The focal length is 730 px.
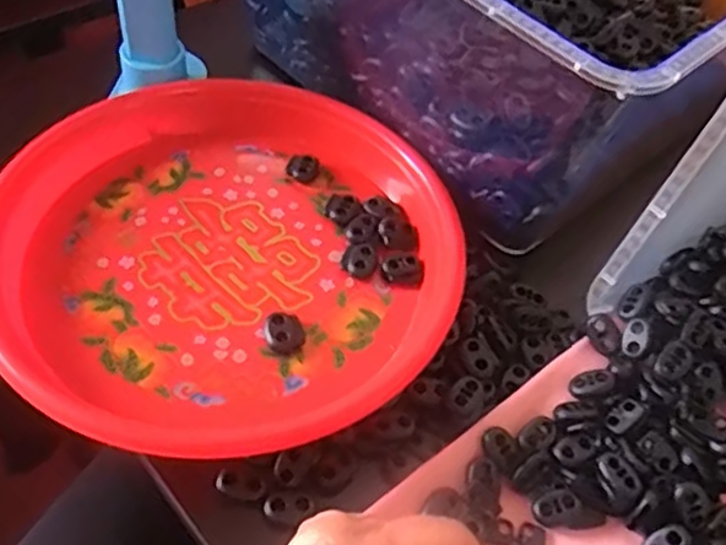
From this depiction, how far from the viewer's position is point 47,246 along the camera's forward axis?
0.38 m

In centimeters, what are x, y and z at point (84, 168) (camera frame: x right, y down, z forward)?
(-15.8, -5.9, 40.7)

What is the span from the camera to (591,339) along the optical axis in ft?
1.23

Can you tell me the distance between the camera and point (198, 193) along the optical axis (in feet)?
1.34

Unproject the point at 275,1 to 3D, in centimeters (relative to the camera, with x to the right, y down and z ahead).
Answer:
(-5.3, -16.4, 44.1)

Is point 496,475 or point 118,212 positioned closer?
point 496,475

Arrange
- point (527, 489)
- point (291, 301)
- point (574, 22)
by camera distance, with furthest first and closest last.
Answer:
point (574, 22), point (291, 301), point (527, 489)

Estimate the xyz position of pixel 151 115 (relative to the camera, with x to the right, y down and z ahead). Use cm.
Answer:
(-12.4, -9.2, 42.4)

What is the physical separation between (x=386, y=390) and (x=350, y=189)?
0.14m

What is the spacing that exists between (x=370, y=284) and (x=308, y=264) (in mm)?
35

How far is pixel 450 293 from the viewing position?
13.89 inches

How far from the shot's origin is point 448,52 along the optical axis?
0.39 meters

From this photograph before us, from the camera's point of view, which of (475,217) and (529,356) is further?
(475,217)

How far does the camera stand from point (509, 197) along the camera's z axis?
1.267 feet

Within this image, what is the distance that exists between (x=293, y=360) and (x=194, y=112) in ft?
0.57

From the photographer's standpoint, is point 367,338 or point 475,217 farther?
point 475,217

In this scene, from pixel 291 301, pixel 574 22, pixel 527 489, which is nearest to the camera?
pixel 527 489

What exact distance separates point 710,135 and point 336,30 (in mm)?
203

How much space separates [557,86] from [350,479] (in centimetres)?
22.9

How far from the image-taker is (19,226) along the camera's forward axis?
1.218ft

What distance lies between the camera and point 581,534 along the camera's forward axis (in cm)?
32.3

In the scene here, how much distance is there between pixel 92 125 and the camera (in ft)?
1.33

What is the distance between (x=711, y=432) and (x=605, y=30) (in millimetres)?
219
